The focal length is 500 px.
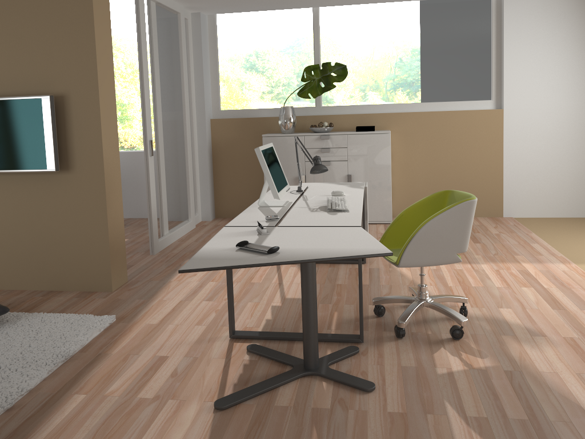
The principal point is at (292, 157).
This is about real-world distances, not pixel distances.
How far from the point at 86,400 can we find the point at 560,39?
5871 mm

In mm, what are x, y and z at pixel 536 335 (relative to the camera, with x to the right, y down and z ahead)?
(1423, 1042, 2937)

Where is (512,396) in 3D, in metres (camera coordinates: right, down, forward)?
(1.02, 1.11, 2.33)

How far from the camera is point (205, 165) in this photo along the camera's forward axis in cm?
640

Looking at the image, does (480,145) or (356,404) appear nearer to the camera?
(356,404)

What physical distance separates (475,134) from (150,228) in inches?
153

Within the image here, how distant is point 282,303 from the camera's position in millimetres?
3566

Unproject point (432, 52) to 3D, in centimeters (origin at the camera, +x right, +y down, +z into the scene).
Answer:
(170, -128, 614)

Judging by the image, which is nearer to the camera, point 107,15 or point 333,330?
point 333,330

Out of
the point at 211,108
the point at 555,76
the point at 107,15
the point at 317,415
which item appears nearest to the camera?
the point at 317,415

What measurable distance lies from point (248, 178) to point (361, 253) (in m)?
4.32

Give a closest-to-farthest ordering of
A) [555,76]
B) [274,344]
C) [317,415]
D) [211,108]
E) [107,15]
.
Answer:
[317,415] < [274,344] < [107,15] < [555,76] < [211,108]

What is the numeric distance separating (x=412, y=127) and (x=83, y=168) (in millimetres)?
3851

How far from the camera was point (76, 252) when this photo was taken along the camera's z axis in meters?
3.95

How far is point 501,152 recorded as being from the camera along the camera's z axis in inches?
237

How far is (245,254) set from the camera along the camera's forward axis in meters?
2.35

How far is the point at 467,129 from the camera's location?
238 inches

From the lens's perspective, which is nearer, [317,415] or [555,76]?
[317,415]

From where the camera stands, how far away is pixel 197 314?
11.2 feet

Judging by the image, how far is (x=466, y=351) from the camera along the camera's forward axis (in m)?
2.78

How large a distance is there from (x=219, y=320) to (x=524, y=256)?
110 inches

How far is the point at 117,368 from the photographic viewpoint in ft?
8.92

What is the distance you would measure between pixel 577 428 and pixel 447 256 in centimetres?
107
